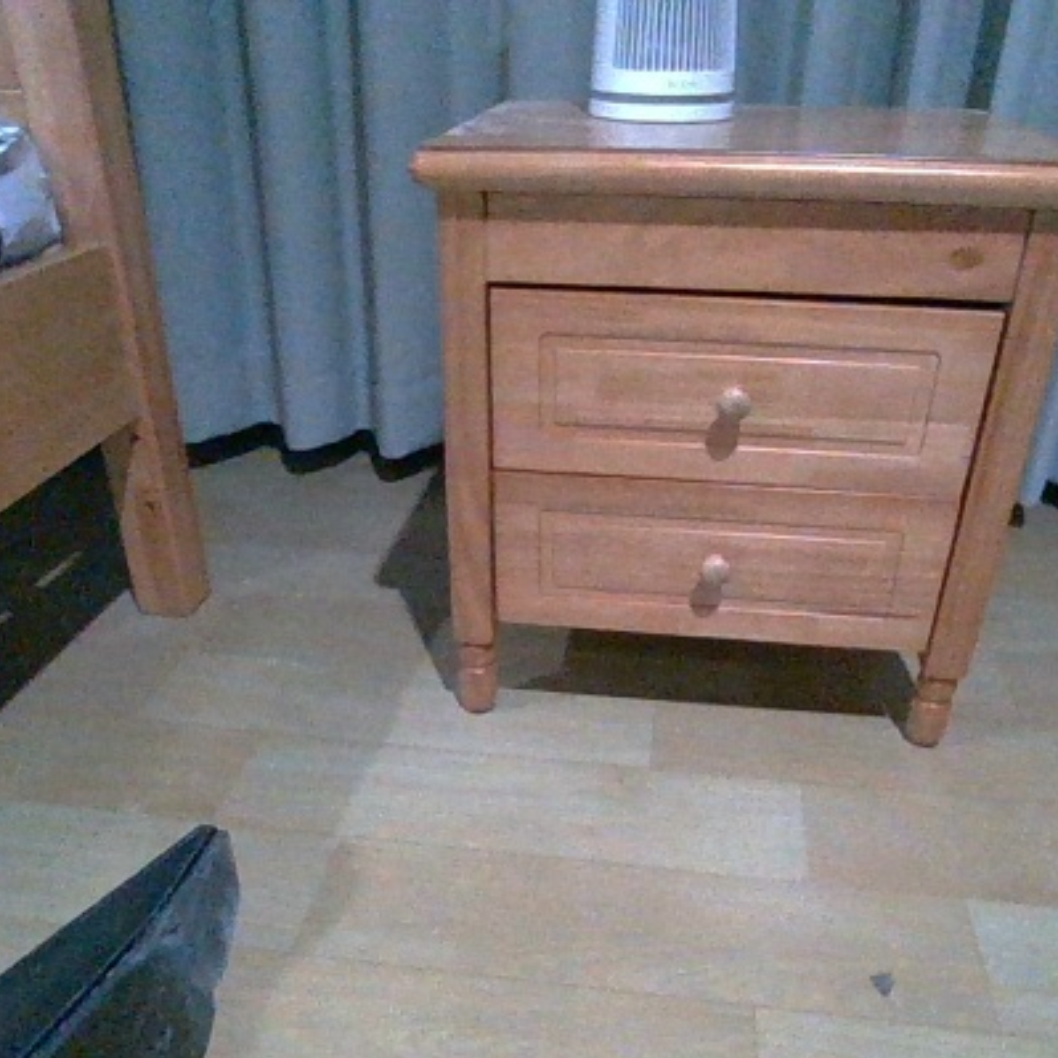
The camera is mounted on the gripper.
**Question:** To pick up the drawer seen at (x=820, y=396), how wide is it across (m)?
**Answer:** 0.136 m

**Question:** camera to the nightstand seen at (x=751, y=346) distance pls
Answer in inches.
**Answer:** 29.7 in

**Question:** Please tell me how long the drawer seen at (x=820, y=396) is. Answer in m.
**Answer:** 0.355 m

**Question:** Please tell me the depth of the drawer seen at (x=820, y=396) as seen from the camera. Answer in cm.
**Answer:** 76.8 cm

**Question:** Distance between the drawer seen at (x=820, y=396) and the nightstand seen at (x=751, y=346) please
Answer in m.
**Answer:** 0.063 m

